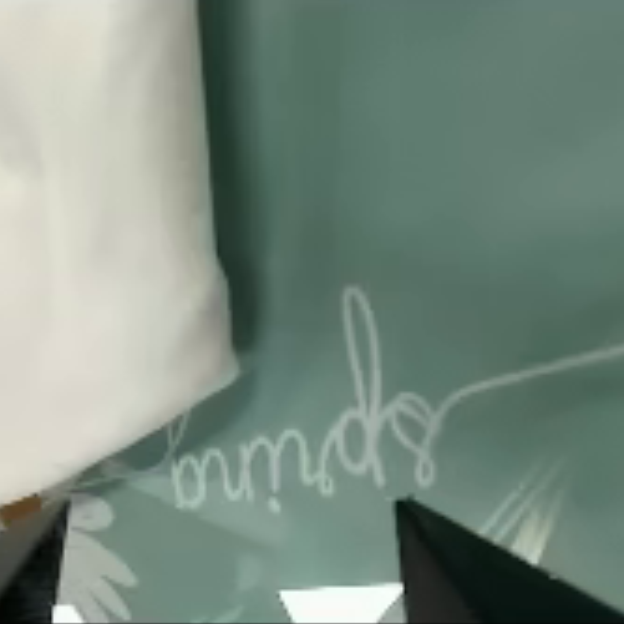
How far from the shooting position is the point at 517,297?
167 millimetres

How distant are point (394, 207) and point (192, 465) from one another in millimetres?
107

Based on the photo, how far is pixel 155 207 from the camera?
0.194 m

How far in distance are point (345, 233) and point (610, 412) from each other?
0.207 feet

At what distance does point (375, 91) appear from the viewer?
169mm

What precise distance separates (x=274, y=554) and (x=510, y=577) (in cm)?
9.9

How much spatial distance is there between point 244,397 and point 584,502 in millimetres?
86

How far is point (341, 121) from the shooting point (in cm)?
17.6

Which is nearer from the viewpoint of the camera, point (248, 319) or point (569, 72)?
point (569, 72)

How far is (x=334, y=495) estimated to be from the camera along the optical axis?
0.703 feet

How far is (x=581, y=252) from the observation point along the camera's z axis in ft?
0.518

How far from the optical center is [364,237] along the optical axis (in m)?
0.183

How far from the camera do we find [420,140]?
0.549ft

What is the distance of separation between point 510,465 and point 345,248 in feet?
0.187

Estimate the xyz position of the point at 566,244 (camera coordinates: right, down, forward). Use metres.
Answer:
(0.045, -0.012, 0.159)

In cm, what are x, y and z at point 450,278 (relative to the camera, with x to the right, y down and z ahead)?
(2.7, -0.7, 17.4)

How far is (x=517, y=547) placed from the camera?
18.8 centimetres

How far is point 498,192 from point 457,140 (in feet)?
0.040

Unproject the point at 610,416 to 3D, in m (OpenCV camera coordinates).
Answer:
(0.055, 0.020, 0.165)
